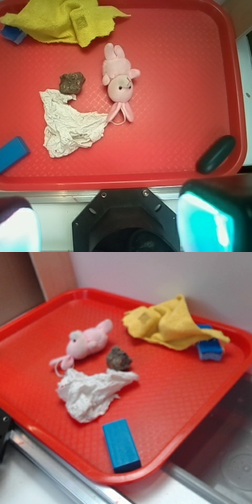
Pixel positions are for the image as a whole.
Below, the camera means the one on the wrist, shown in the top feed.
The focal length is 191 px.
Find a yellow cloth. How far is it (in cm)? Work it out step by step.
Position in the image: (65, 19)
Endpoints: (2, 23), (114, 23)
Size in pixels = 114 - 2 = 112 px
Actual size ≈ 17.1 cm
Depth = focal length × actual size / size in pixels = 191 × 17.1 / 112 = 29.2 cm
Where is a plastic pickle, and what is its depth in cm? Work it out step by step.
Position in the image: (216, 154)
Endpoints: (200, 172), (233, 137)
Size in pixels = √((233 - 200)² + (172 - 137)²) = 48 px
Actual size ≈ 7.5 cm
Depth = focal length × actual size / size in pixels = 191 × 7.5 / 48 = 29.8 cm
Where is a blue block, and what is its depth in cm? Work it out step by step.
Position in the image: (7, 156)
Endpoints: (1, 147), (13, 164)
Size in pixels = √((13 - 1)² + (164 - 147)²) = 21 px
Actual size ≈ 3.2 cm
Depth = focal length × actual size / size in pixels = 191 × 3.2 / 21 = 29.1 cm
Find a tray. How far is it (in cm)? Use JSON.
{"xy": [108, 183], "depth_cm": 27.7}
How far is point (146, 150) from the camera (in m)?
0.296
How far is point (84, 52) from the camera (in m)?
0.302
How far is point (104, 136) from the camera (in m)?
0.296
